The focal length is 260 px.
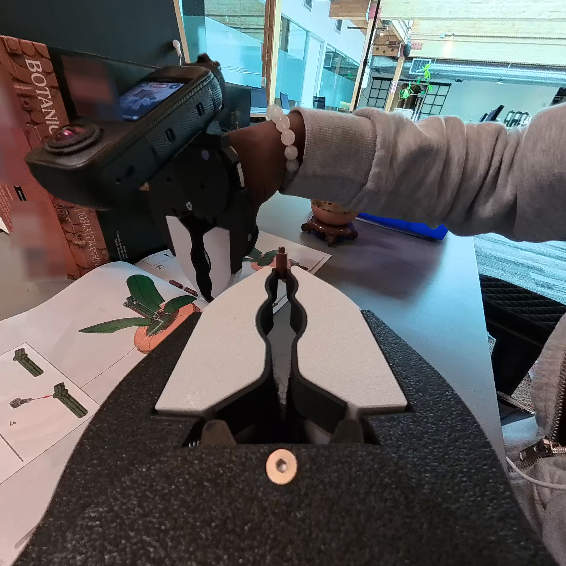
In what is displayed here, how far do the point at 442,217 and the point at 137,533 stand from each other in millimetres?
344

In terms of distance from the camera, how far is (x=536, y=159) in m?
0.240

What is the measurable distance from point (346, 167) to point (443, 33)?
7.150m

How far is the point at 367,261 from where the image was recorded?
38.4 cm

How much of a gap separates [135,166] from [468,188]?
299 mm

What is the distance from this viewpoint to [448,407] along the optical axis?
0.207 feet

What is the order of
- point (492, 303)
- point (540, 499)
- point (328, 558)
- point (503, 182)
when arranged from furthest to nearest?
point (492, 303), point (503, 182), point (540, 499), point (328, 558)

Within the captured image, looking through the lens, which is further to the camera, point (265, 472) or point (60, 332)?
point (60, 332)

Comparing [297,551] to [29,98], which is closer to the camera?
[297,551]

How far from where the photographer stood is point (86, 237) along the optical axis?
25.3 centimetres

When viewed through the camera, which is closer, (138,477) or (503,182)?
(138,477)

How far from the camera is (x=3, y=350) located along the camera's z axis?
193mm

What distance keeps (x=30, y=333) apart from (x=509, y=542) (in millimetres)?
294

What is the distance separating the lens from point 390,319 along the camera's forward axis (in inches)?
11.00

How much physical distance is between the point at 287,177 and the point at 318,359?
0.698 feet

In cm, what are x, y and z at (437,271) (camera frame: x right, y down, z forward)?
(22.9, -1.7, 38.4)

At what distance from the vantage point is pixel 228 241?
8.11 inches

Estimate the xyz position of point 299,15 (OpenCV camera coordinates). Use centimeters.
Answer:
(30.2, -487.3, 478.0)

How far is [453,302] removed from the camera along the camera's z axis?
0.320 metres

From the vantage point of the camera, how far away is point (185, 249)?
0.228 meters

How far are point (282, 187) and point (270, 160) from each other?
0.042 meters

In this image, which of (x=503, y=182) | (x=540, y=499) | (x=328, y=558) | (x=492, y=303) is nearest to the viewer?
(x=328, y=558)

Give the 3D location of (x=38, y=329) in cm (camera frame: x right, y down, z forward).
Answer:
(-20.2, 3.8, 21.2)
